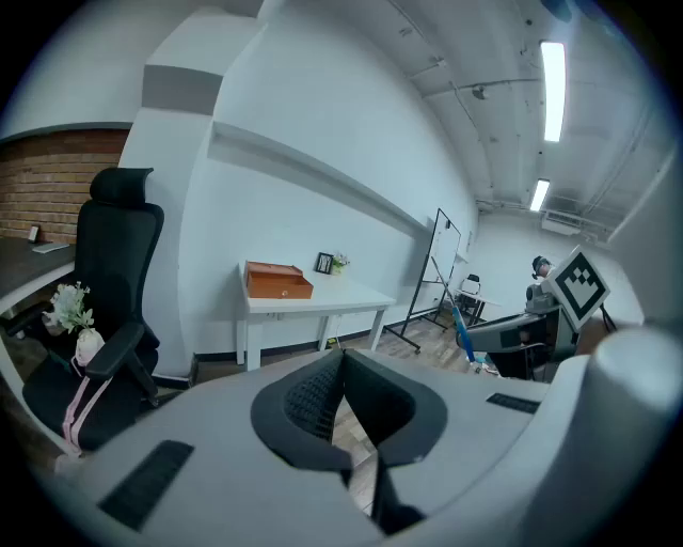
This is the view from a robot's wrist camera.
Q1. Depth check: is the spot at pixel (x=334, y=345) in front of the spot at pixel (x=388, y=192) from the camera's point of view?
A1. No

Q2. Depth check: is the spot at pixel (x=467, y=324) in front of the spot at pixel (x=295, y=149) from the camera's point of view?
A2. No

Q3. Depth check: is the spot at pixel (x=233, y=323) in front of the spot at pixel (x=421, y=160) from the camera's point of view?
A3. Yes

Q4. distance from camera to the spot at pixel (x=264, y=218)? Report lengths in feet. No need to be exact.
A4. 4

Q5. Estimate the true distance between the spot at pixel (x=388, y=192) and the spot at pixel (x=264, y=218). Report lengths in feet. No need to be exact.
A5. 4

